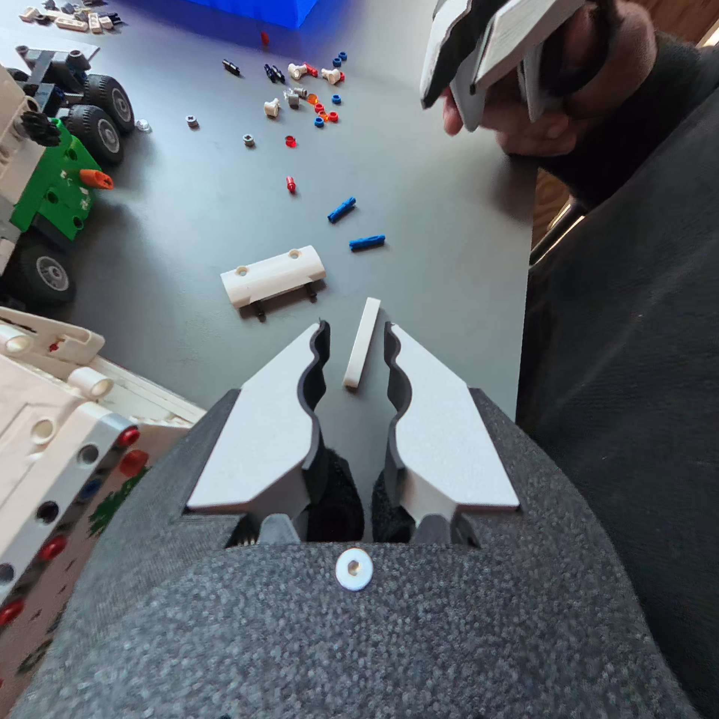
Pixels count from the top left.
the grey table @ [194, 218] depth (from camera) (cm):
19.6
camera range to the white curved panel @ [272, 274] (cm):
17.2
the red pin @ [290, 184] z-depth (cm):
20.6
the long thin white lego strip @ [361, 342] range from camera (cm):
16.9
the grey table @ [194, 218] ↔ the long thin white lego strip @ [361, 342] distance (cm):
13.9
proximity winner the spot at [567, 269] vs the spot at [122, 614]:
spot at [122, 614]
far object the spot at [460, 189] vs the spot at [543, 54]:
spot at [460, 189]
